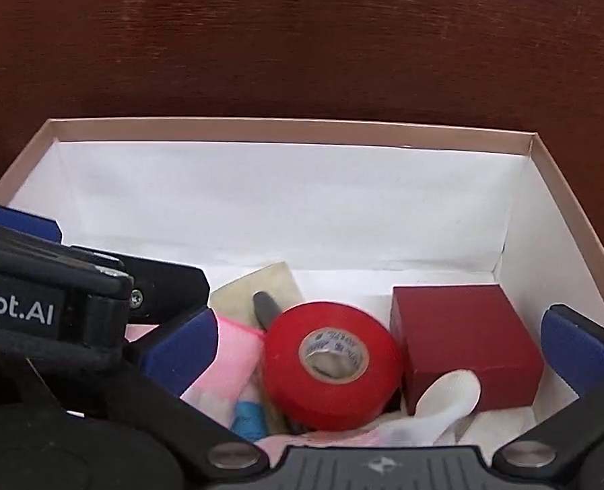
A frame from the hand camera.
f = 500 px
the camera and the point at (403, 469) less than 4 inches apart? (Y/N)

Y

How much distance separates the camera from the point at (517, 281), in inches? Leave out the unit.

11.6

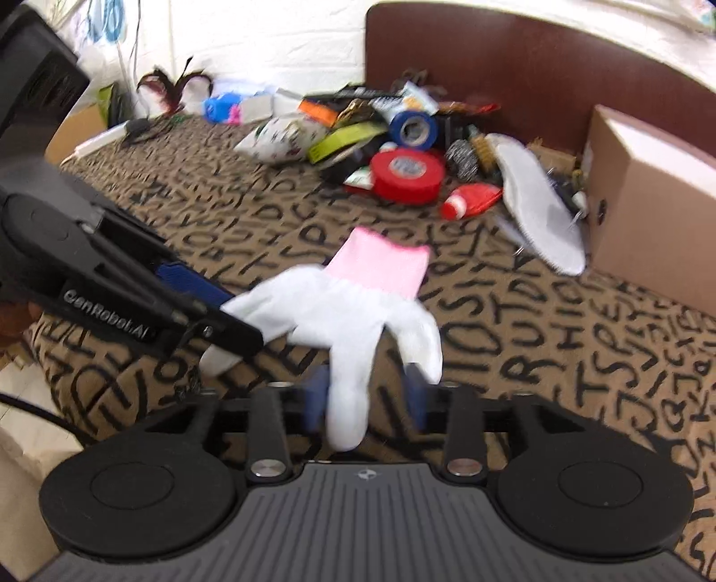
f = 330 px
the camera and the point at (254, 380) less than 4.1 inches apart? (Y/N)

N

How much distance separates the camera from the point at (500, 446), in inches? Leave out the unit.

5.4

